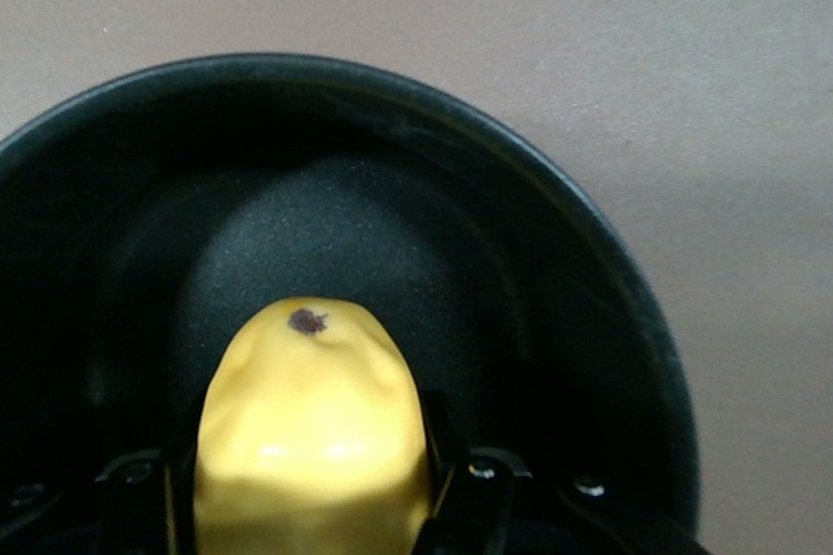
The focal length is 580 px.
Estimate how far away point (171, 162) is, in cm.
18.3
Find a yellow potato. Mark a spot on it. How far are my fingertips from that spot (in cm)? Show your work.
Where the fingertips would meet: pixel (323, 416), depth ≈ 16.4 cm
Yellow potato: pixel (311, 442), depth ≈ 10.7 cm
Ahead = object depth - fingertip depth = 10.7 - 16.4 = -5.7 cm
Right of the fingertips ≈ 0.1 cm
Down from the fingertips ≈ -1.6 cm
Distance = √(ahead² + right² + down²) = √((-5.7)² + 0.1² + (-1.6)²) = 5.9 cm
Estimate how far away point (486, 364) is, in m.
0.194
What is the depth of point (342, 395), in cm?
11.3
